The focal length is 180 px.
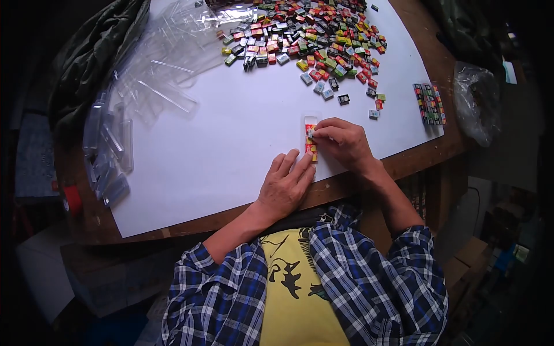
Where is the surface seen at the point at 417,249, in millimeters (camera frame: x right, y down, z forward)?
(248, 135, 222)

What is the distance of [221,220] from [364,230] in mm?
543

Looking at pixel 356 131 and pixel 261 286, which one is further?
pixel 356 131

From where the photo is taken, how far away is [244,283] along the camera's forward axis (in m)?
0.20

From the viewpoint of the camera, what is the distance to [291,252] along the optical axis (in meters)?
0.27

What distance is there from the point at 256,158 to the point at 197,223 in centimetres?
20.7

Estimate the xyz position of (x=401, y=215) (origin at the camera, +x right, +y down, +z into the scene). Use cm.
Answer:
(24.8, 8.5, 28.6)

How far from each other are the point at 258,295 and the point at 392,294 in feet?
0.58

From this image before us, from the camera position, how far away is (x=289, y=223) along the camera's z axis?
13.72 inches

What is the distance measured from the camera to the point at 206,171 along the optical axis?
1.182 feet

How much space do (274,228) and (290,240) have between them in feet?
0.18

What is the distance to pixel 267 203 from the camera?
13.23 inches

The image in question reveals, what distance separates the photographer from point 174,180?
359mm

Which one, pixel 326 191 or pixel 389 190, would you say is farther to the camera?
pixel 326 191

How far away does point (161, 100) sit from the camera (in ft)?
1.09

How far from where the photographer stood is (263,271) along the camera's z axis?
0.23m

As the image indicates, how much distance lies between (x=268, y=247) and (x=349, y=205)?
9.87 inches

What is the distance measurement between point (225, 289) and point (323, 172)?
0.30 m

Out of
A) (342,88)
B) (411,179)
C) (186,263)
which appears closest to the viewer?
(186,263)

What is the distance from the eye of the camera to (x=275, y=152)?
0.37 meters

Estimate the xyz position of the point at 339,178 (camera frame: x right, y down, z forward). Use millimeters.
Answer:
(141, 11, 386)

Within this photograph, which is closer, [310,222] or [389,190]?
[389,190]

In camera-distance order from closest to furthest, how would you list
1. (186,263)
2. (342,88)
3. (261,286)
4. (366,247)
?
(261,286)
(366,247)
(186,263)
(342,88)
